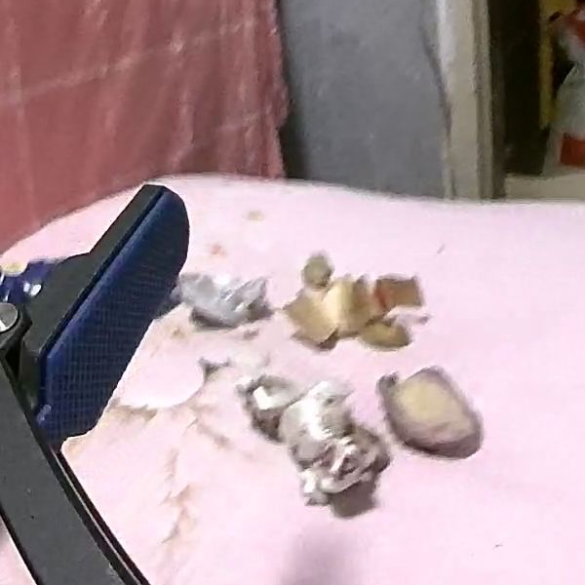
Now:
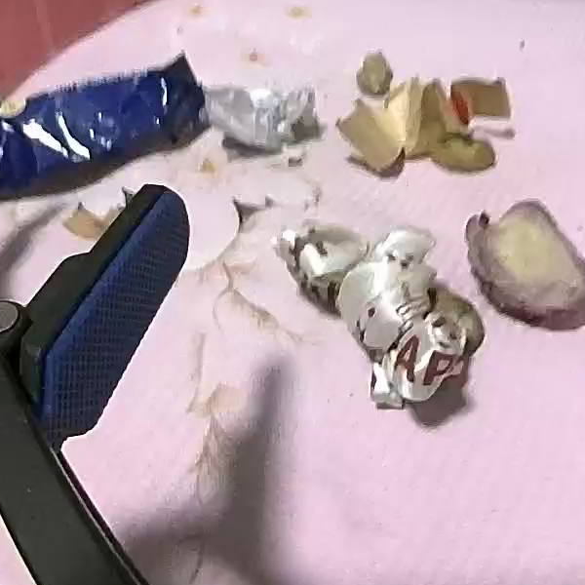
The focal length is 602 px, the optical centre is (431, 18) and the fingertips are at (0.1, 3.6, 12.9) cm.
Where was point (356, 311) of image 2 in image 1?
[292, 434]
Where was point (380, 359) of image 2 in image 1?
[308, 467]
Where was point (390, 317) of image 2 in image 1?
[316, 436]
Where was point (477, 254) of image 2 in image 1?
[385, 403]
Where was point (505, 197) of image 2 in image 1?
[415, 365]
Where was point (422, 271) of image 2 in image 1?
[342, 407]
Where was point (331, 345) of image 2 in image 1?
[274, 461]
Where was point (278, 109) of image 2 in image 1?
[237, 293]
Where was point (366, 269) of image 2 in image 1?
[300, 405]
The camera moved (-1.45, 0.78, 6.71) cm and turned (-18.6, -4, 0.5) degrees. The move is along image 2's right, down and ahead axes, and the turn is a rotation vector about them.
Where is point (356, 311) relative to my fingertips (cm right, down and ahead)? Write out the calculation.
In image 1: (292, 434)
Lens distortion: too large to triangulate
Depth by eye ≈ 13.6 cm
Right of the camera ≈ -1.8 cm
Down from the camera ≈ 7.3 cm
Offset = (right, down, depth) − fingertips = (-1.8, 7.3, 13.6) − (0.1, 3.6, 12.9) = (-1.9, 3.7, 0.7) cm
Would closing now pinch that exact spot? no
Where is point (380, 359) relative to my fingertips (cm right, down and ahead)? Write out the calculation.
In image 1: (308, 467)
Lens distortion: too large to triangulate
Depth by eye ≈ 13.4 cm
Right of the camera ≈ -1.3 cm
Down from the camera ≈ 8.6 cm
Offset = (right, down, depth) − fingertips = (-1.3, 8.6, 13.4) − (0.1, 3.6, 12.9) = (-1.4, 5.0, 0.5) cm
Would closing now pinch that exact spot? no
